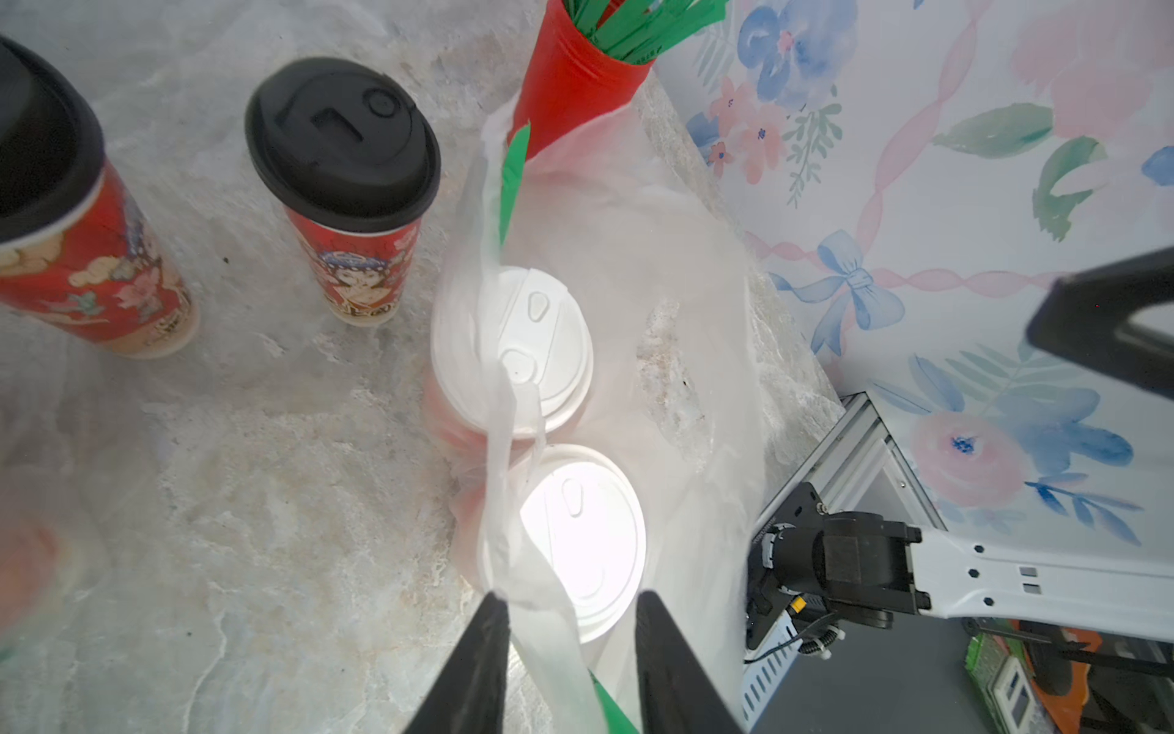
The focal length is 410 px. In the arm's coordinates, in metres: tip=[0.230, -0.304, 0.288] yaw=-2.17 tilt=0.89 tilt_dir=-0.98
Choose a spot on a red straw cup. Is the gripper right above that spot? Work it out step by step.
Red straw cup: at (576, 85)
Where the gripper would land: (435, 550)
Gap right in the picture ≈ 0.067 m
Gap up in the picture ≈ 0.369 m
Picture right, in the arm's axes = (cos(yaw), sin(yaw)) = (cos(-2.17), sin(-2.17)) = (-0.564, -0.826)
Picture up, in the arm's axes = (-sin(yaw), cos(yaw)) = (0.826, -0.564)
Move = gap right · picture right + gap up · picture up = 0.067 · (-0.564, -0.826) + 0.369 · (0.826, -0.564) = (0.267, -0.263) m
Target = tip + move = (0.230, -0.304) + (0.267, -0.263) = (0.497, -0.567) m
Distance to move = √(0.267² + (-0.263)²) = 0.375 m
Lined up (within 0.02 m)? 0.375 ≥ 0.02, so no
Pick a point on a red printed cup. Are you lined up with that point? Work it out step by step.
Red printed cup: at (95, 294)
Where the gripper would land: (435, 550)
Gap right in the picture ≈ -0.188 m
Gap up in the picture ≈ 0.120 m
Picture right, in the arm's axes = (cos(yaw), sin(yaw)) = (cos(-2.17), sin(-2.17)) = (-0.564, -0.826)
Picture up, in the arm's axes = (-sin(yaw), cos(yaw)) = (0.826, -0.564)
Move = gap right · picture right + gap up · picture up = -0.188 · (-0.564, -0.826) + 0.120 · (0.826, -0.564) = (0.205, 0.088) m
Target = tip + move = (0.230, -0.304) + (0.205, 0.088) = (0.435, -0.216) m
Distance to move = √(0.205² + 0.088²) = 0.223 m
Lined up (within 0.02 m)? 0.223 ≥ 0.02, so no
